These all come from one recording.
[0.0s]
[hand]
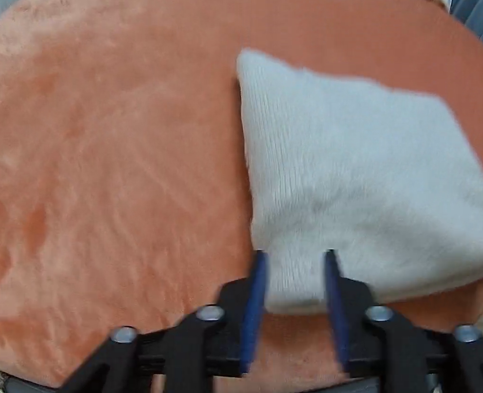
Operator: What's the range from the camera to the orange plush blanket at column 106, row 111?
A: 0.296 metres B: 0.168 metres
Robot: A
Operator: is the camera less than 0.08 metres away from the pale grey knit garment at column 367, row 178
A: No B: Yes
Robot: A
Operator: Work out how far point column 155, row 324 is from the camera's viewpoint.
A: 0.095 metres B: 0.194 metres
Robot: B
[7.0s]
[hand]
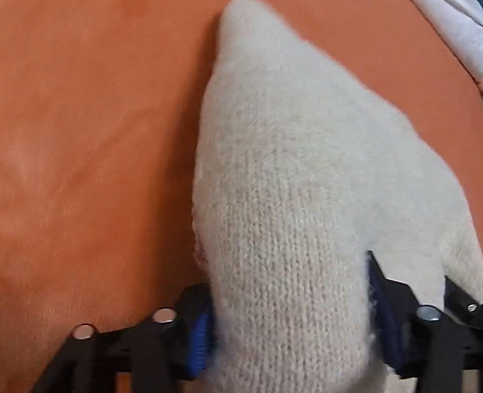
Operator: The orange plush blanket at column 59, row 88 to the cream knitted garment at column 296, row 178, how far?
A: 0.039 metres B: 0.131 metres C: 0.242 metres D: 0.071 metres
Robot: B
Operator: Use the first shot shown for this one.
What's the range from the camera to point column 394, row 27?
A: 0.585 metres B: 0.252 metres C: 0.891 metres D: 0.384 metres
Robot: A
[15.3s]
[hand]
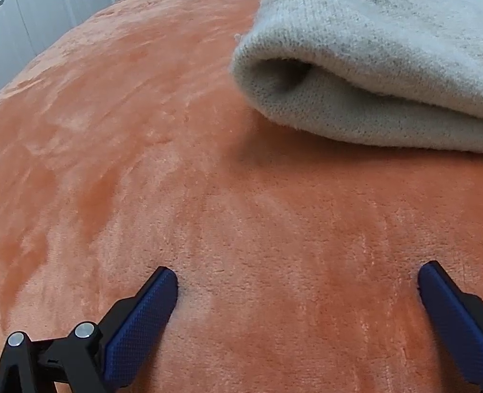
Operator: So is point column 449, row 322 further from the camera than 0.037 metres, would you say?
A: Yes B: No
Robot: A
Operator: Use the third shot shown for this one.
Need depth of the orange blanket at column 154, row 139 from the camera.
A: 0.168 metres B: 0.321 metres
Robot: A
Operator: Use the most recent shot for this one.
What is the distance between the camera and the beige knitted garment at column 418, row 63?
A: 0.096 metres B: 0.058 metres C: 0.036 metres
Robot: A
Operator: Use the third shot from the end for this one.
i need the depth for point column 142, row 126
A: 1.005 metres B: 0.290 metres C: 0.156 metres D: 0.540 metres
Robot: B
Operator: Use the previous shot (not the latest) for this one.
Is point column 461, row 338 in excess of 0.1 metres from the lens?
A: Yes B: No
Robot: B
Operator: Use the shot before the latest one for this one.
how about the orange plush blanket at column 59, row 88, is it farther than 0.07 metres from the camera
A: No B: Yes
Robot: B
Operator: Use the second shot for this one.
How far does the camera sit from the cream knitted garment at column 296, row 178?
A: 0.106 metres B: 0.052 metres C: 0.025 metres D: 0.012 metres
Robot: A
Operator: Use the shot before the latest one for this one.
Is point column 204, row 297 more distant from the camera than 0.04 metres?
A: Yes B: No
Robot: A
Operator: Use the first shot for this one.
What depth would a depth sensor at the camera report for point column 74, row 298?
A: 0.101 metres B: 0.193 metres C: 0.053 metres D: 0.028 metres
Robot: B
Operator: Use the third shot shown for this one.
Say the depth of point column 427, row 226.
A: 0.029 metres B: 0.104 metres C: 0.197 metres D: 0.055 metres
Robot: B
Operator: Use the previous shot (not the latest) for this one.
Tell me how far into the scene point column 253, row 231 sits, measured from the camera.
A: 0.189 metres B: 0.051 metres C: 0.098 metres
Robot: C
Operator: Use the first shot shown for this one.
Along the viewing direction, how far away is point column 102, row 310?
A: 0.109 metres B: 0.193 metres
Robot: B
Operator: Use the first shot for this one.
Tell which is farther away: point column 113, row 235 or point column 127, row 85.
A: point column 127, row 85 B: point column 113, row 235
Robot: A
